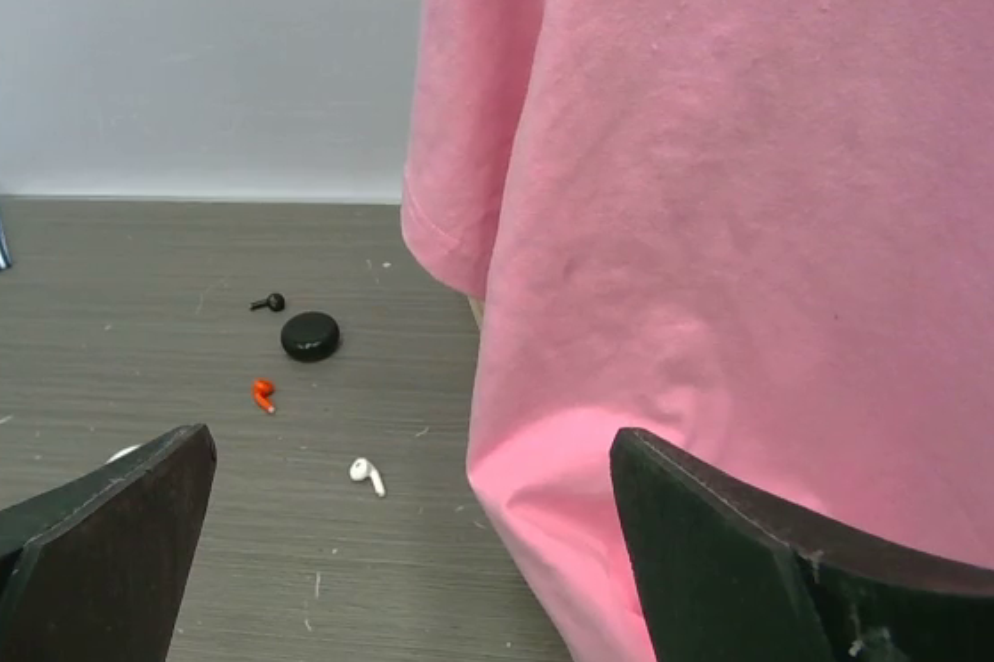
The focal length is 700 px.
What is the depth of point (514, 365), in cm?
28.2
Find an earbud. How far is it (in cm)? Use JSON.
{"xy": [363, 468], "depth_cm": 48.7}
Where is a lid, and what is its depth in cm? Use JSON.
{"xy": [312, 335], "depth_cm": 57.5}
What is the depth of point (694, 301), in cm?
26.8
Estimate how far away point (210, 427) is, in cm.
53.4
